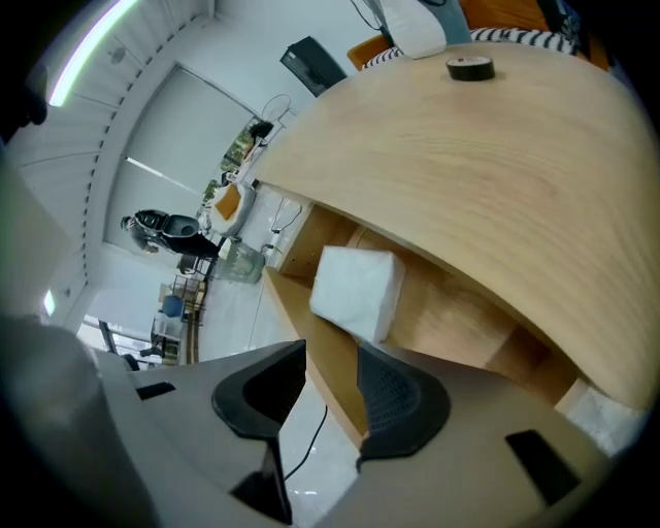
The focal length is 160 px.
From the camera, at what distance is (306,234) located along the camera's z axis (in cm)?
23.9

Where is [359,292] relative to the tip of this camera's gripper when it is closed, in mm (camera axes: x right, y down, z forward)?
(36, -28, 47)

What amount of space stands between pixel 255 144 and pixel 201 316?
10.813 feet

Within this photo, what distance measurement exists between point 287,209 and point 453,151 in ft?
4.35

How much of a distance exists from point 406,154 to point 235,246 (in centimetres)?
117.4

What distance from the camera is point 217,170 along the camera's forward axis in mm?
2132

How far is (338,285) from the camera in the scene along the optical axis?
6.80 inches

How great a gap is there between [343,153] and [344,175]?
42 millimetres

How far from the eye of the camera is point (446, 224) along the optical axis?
0.07 metres

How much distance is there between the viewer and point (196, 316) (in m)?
2.66

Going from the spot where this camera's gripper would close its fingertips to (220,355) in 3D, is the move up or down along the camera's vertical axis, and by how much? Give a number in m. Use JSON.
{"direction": "down", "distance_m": 0.911}

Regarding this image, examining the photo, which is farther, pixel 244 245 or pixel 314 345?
pixel 244 245

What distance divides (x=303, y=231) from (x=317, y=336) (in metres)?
0.15

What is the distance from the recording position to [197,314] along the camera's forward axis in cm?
269.7

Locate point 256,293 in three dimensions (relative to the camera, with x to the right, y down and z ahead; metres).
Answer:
(-0.587, 0.207, 1.153)

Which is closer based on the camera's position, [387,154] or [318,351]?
[387,154]

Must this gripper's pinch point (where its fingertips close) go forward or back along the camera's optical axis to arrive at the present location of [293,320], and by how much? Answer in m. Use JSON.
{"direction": "forward", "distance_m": 0.066}

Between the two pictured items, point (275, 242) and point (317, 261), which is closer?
point (317, 261)

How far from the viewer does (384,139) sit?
0.11 metres

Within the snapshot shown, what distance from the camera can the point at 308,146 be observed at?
0.22 m

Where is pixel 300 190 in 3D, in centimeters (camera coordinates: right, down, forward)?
(-3.7, -9.5, 17.8)

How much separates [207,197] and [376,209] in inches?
134.10

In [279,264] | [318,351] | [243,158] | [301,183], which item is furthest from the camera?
[243,158]

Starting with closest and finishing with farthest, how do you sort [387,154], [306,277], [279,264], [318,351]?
[387,154], [318,351], [279,264], [306,277]

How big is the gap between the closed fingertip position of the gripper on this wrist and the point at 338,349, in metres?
0.07

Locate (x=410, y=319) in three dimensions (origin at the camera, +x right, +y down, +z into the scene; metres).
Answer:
(0.085, 0.055, 0.149)

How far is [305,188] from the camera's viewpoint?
0.565 feet
